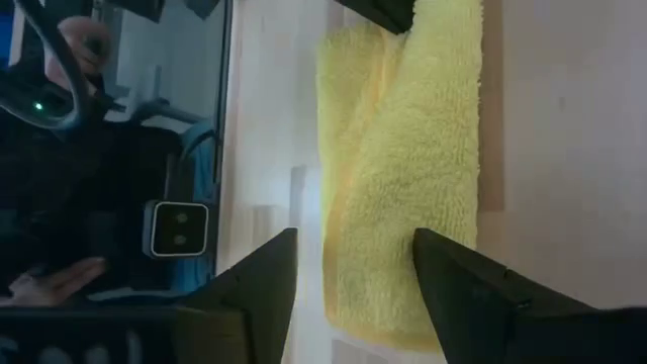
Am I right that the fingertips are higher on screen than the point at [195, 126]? No.
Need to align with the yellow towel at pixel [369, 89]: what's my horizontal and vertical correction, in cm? 1.1 centimeters right and 4.3 centimeters up in the gripper's own frame.
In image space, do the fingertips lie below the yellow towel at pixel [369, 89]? Yes.
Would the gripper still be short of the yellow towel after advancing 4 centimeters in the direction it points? yes
